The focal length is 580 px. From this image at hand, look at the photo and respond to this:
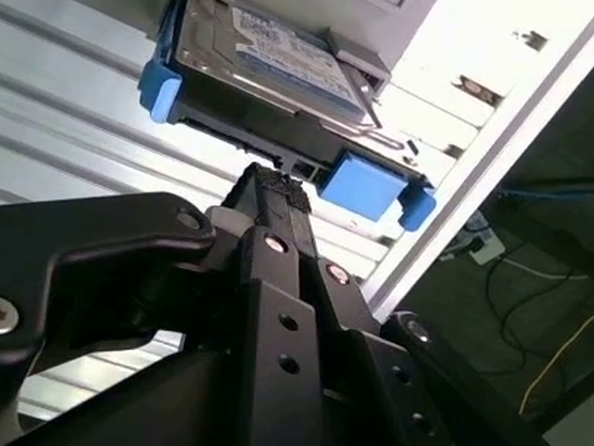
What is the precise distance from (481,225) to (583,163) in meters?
0.245

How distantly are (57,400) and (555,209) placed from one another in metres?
1.229

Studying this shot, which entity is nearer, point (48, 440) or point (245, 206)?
point (48, 440)

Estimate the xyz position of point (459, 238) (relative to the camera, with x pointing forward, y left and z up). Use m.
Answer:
(1.429, -0.383, -0.037)

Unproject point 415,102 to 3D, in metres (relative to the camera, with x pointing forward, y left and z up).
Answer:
(0.376, -0.074, 0.076)

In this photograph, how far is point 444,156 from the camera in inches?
15.73

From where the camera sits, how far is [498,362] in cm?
170.8

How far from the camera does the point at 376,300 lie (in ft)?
1.519

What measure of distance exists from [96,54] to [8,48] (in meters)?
0.052

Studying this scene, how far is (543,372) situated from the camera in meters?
1.746

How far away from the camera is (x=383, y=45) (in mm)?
343

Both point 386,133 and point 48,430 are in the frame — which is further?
point 386,133

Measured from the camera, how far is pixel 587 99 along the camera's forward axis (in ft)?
4.109

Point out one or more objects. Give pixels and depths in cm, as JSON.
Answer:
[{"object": "disk", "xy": [270, 54], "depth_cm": 24.6}]

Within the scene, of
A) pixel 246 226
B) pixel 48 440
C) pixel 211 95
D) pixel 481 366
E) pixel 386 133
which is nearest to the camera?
pixel 48 440

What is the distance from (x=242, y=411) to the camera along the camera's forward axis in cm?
7.1

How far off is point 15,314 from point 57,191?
0.338m

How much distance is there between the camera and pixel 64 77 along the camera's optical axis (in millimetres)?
339
